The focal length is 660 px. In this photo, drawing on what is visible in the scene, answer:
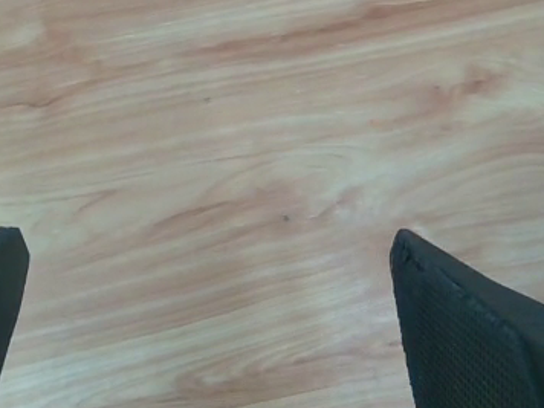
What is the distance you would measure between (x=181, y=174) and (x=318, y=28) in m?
0.12

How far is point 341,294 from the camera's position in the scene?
367 mm

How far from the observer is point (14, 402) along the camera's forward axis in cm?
36.0

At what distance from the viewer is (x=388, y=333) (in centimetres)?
36.5

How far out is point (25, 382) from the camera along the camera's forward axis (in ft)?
1.18

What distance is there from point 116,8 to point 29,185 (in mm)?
119

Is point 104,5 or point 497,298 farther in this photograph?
point 104,5

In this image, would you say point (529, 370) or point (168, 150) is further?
point (168, 150)

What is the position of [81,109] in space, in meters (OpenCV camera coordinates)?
(-0.113, -0.056, 0.379)

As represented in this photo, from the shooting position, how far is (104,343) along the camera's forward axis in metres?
0.36

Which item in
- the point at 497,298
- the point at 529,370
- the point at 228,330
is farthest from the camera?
the point at 228,330

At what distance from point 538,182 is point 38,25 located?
1.003ft

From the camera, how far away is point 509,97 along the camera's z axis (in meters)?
0.38

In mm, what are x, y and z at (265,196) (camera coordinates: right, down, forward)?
(-5, -5, 374)

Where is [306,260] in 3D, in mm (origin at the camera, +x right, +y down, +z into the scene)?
(18, 31, 370)

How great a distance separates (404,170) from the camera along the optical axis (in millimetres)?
376

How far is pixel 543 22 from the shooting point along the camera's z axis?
38.7 centimetres

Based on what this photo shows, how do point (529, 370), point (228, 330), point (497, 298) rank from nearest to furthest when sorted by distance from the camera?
point (529, 370), point (497, 298), point (228, 330)

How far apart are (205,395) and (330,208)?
0.403ft

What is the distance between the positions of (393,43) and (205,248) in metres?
0.16

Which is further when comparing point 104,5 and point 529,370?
point 104,5

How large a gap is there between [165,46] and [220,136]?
65 millimetres

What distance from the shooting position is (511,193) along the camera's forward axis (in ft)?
1.23
